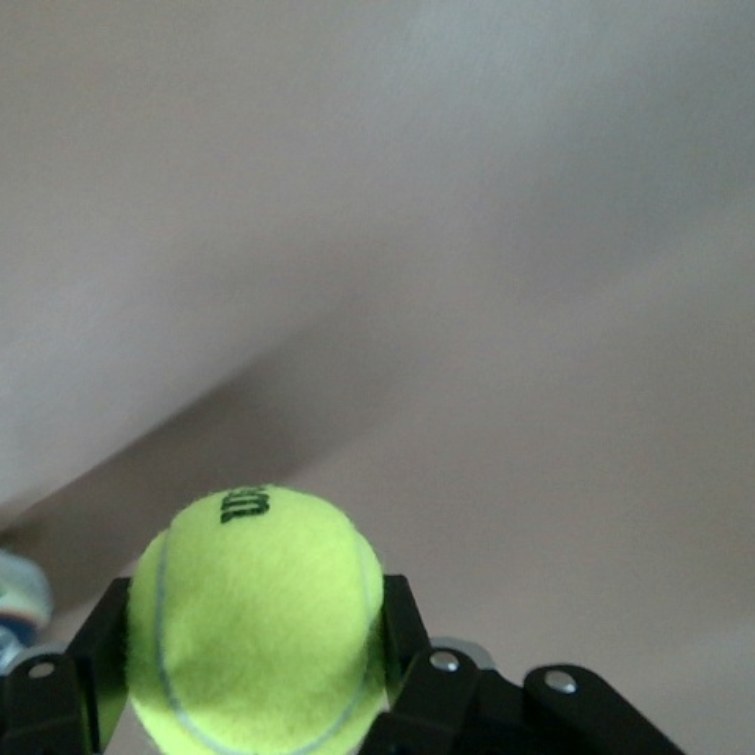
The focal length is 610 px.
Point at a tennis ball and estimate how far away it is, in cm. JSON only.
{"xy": [255, 645], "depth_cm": 12.0}
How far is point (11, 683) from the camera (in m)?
0.11
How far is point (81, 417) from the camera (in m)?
0.39
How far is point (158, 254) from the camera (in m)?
0.35
